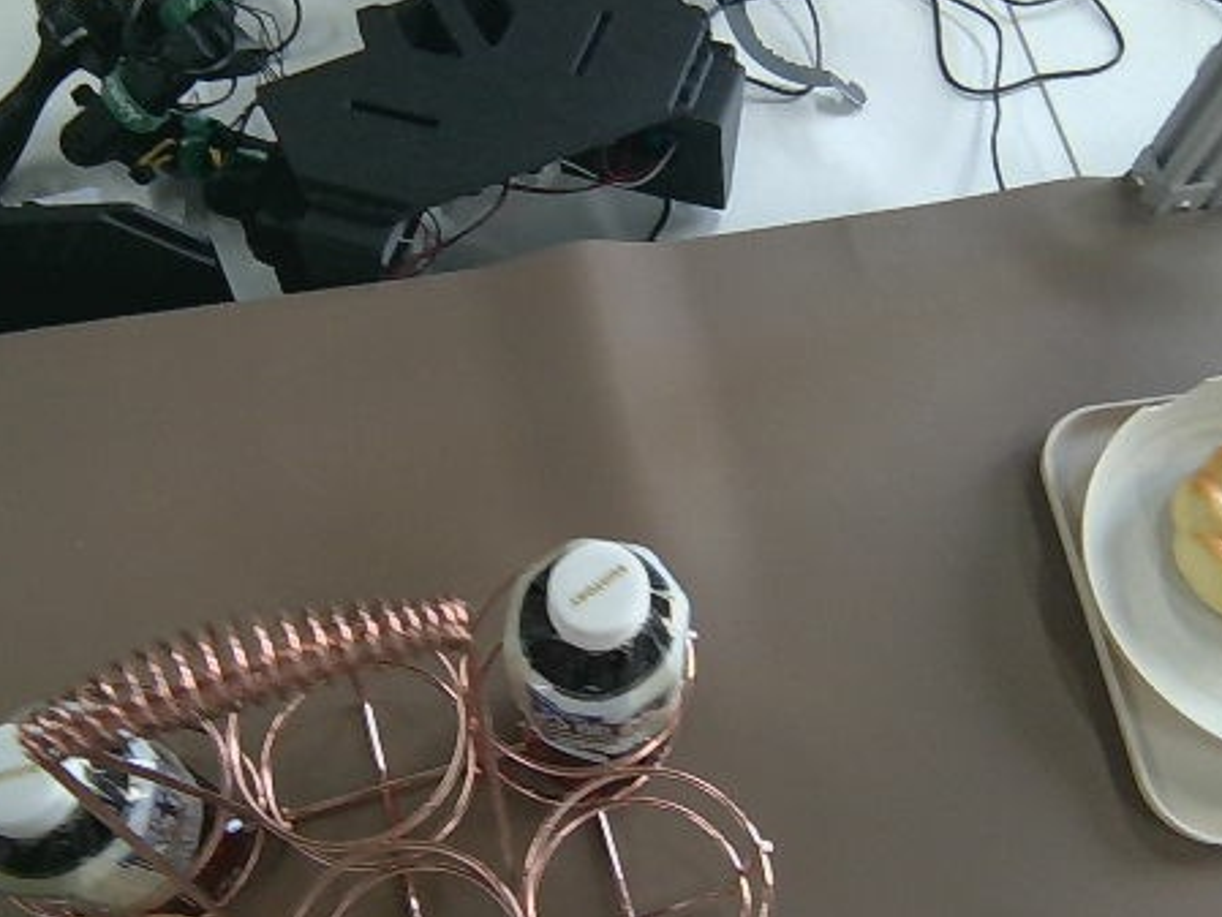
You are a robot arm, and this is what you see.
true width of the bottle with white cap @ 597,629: 6 cm
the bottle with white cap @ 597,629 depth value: 38 cm
